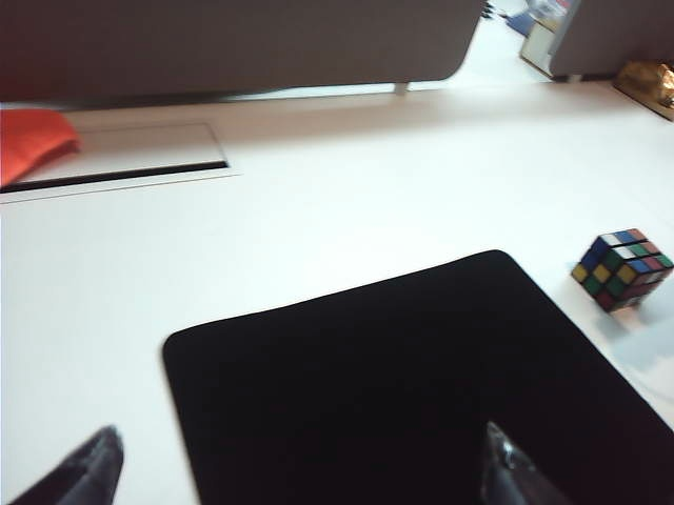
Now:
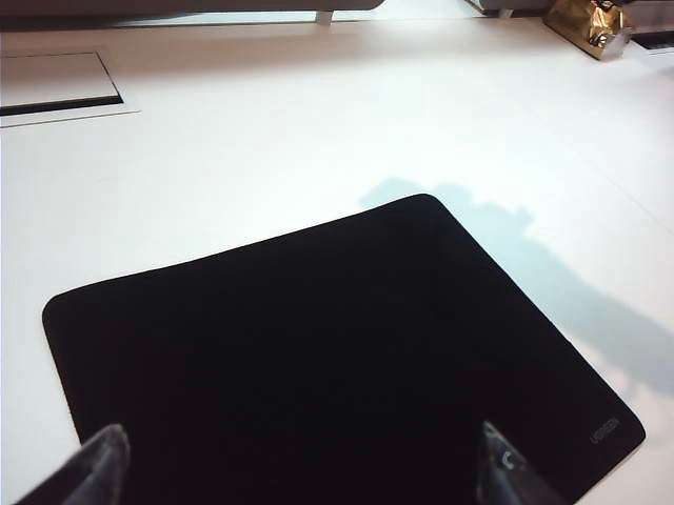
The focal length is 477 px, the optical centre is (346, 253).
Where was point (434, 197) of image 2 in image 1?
[504, 252]
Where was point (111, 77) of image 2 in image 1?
[219, 145]
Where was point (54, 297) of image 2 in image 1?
[172, 334]
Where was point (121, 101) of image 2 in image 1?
[227, 165]
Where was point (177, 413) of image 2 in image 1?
[274, 445]
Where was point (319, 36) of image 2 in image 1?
[397, 105]
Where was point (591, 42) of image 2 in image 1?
[662, 104]
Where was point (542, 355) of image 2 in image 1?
[624, 414]
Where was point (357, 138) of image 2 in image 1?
[432, 197]
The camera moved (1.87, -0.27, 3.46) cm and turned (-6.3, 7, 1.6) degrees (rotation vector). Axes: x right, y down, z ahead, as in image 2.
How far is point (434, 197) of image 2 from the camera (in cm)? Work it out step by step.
Same point in image 1: (504, 252)
Lens distortion: small
Without the rotation = (504, 252) rotated by (6.3, -7, -1.6) degrees = (442, 197)
Disparity in x = 442 - 434 = 8 px, too small to triangulate
Depth ≈ 50.1 cm
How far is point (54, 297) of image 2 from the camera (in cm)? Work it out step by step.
Same point in image 1: (172, 334)
Lens distortion: small
Without the rotation = (172, 334) rotated by (6.3, -7, -1.6) degrees = (107, 289)
Disparity in x = 107 - 54 = 53 px
Pixels from centre = 107 - 346 = -239 px
Depth = (focal length × move right - pixels from centre × move ahead) / disparity = (477 × 1.87 - (-239) × 3.46) / 53 = (891.99 - (-826.94)) / 53 = 1718.93 / 53 = 32.4 cm
